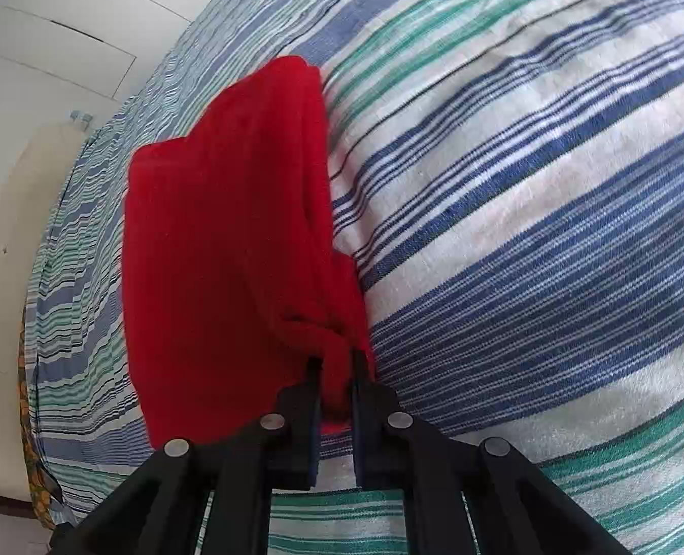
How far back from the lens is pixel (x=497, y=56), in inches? That's 3.4 inches.
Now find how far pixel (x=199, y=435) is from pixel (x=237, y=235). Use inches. That's roughly 4.0 inches.
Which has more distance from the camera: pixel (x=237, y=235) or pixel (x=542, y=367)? I think pixel (x=237, y=235).
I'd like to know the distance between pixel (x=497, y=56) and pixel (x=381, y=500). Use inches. 6.5 inches
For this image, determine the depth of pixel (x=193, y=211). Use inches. I'd say 6.2 inches.
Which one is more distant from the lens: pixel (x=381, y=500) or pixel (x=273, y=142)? Pixel (x=273, y=142), by depth.
